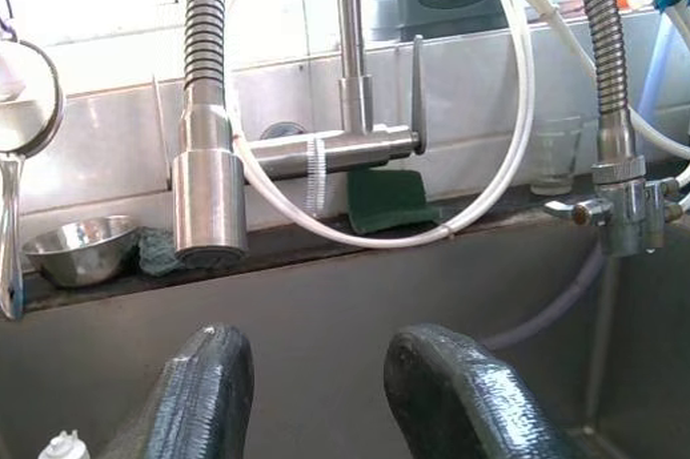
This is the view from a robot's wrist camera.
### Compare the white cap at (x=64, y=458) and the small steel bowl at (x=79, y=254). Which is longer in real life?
the small steel bowl

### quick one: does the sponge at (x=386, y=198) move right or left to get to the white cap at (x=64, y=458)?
left

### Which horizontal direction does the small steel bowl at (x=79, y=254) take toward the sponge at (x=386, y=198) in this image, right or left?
right

